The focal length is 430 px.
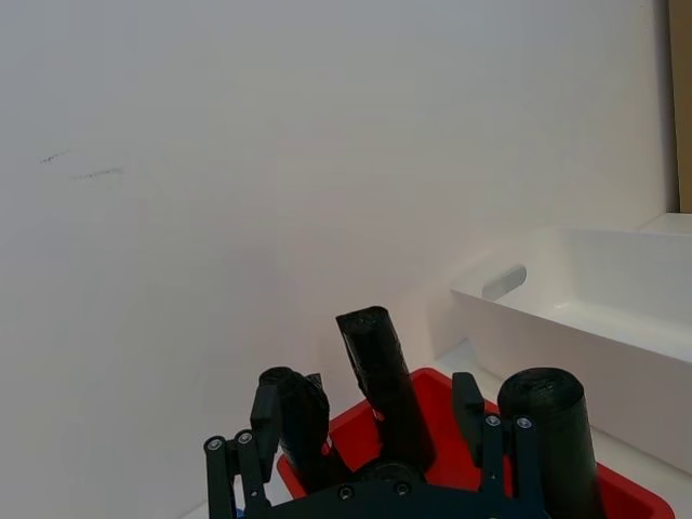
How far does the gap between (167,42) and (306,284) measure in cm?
27.2

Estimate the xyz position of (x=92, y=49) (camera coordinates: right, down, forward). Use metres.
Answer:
(-0.220, -0.176, 0.364)

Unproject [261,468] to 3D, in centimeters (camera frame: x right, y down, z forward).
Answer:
(-2.9, 7.3, 14.3)

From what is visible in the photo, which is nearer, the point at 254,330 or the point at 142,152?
the point at 142,152

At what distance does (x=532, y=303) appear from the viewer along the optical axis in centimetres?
57.4

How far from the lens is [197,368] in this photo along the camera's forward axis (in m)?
0.426

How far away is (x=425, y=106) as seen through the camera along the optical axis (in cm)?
52.0

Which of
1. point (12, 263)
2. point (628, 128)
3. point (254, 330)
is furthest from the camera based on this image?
point (628, 128)

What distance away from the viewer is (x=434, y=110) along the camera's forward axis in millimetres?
526

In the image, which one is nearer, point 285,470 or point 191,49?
point 285,470

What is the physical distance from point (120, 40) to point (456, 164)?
392mm

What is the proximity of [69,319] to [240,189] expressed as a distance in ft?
0.634

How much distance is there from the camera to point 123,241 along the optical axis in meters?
0.388

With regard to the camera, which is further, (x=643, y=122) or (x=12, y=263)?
(x=643, y=122)

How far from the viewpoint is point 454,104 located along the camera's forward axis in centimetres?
53.8

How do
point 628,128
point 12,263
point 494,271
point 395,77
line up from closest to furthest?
point 12,263
point 395,77
point 494,271
point 628,128

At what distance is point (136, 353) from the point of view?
400 millimetres

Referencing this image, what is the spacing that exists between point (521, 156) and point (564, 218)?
0.441ft

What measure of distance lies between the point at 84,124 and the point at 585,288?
0.598 metres

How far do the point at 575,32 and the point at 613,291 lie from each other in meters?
0.381

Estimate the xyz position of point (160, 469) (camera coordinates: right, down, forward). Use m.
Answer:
(-0.185, 0.214, 0.417)

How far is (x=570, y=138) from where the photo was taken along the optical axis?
640 millimetres

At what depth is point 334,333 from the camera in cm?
49.3
